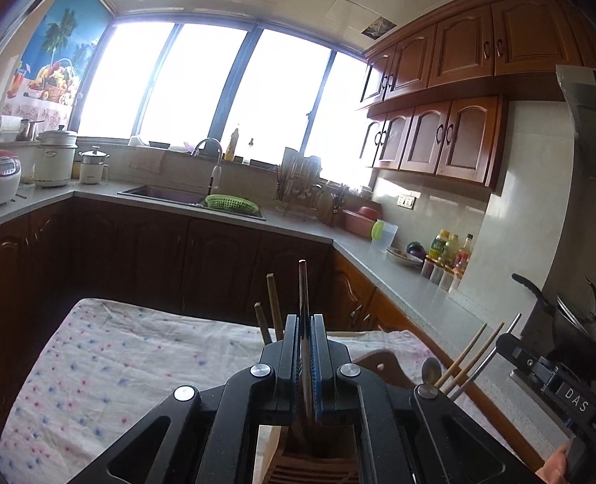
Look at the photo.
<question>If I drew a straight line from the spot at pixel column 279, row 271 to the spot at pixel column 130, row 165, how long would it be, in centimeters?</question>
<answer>138.8cm</answer>
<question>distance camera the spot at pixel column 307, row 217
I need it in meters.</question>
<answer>1.785m</answer>
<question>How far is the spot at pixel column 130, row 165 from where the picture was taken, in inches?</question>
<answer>59.1in</answer>
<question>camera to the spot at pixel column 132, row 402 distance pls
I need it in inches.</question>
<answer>8.8in</answer>
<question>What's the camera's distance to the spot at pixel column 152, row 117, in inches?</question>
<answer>60.6in</answer>
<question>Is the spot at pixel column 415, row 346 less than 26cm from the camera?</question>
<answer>no</answer>
